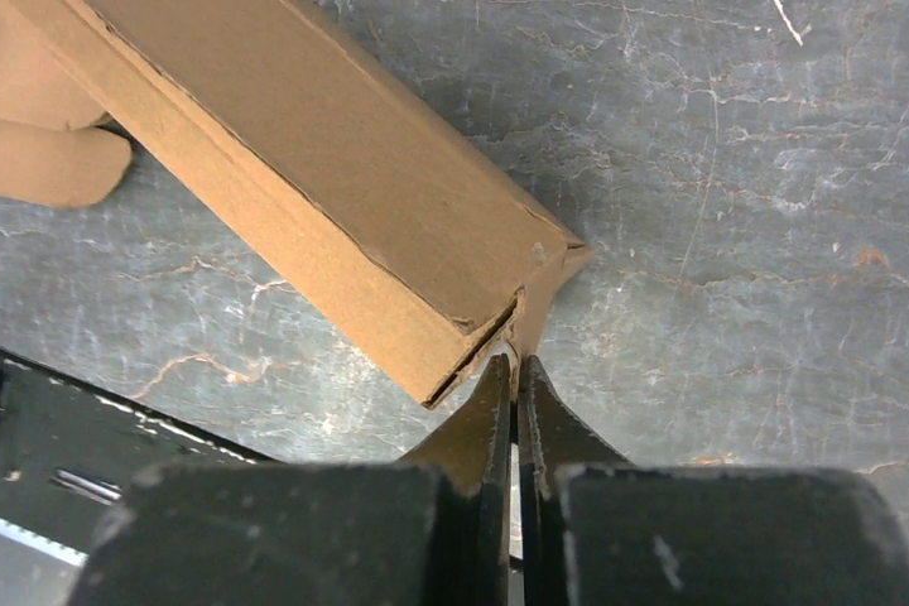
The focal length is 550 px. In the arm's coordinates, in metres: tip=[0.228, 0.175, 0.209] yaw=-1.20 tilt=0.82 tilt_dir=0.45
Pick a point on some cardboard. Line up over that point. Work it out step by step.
Cardboard: pixel (407, 236)
Where the gripper would land: (547, 309)
Gap right in the picture ≈ -0.031 m
Gap up in the picture ≈ 0.036 m
Picture right, in the arm's axes = (cos(yaw), sin(yaw)) = (cos(-1.20), sin(-1.20)) = (0.362, -0.932)
Picture up, in the arm's axes = (-sin(yaw), cos(yaw)) = (0.932, 0.362)
Move = gap right × picture right + gap up × picture up = -0.031 × (0.362, -0.932) + 0.036 × (0.932, 0.362) = (0.022, 0.042) m
Target = tip + move = (0.228, 0.175) + (0.022, 0.042) = (0.250, 0.217) m
Length of the move = √(0.022² + 0.042²) = 0.047 m
Lined up already (within 0.02 m)? 0.047 ≥ 0.02, so no
